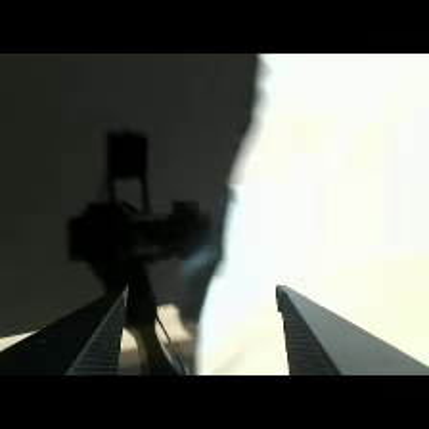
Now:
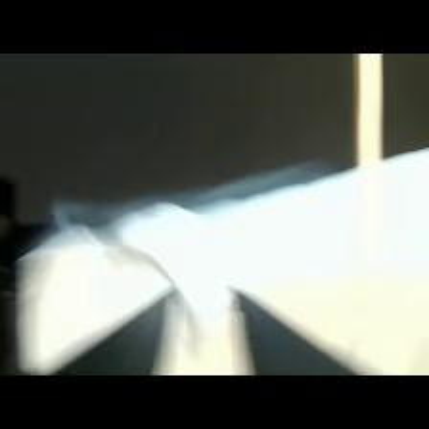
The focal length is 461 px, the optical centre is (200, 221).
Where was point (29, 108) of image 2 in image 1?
out of view
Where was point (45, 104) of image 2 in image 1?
out of view
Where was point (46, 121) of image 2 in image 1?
out of view
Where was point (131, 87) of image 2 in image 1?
out of view
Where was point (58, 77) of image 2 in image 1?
out of view
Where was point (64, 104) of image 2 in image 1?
out of view
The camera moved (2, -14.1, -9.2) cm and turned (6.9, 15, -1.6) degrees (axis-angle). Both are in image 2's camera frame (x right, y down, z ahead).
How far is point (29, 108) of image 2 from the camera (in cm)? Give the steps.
In image 1: out of view, so can't triangulate
Estimated depth ≈ 32.5 cm
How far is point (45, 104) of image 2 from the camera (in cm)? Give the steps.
In image 1: out of view, so can't triangulate
Estimated depth ≈ 32.9 cm
